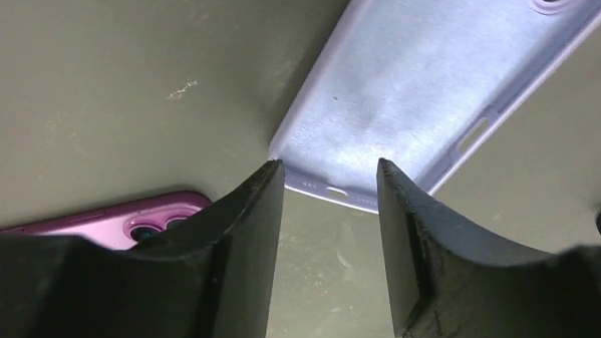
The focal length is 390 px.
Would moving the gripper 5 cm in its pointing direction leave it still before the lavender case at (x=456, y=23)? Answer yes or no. No.
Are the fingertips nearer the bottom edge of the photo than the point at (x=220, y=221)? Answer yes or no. No.
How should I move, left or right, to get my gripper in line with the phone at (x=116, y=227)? Left.
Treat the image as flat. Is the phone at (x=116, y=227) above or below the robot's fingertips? Below.
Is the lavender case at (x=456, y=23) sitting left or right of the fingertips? Right.
